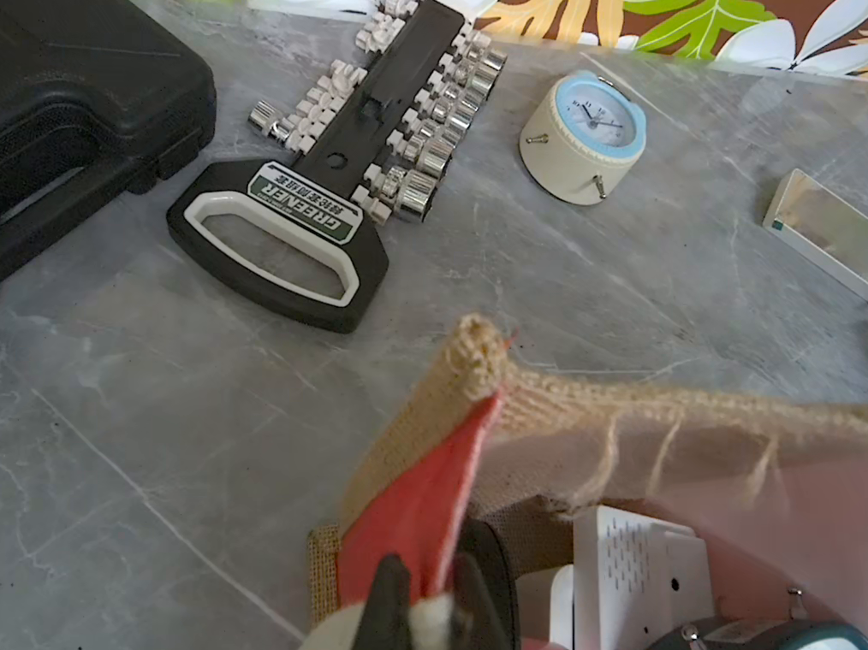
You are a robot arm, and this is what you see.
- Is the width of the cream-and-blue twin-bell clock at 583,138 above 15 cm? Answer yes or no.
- no
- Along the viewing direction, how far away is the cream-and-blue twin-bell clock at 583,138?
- 16.2 in
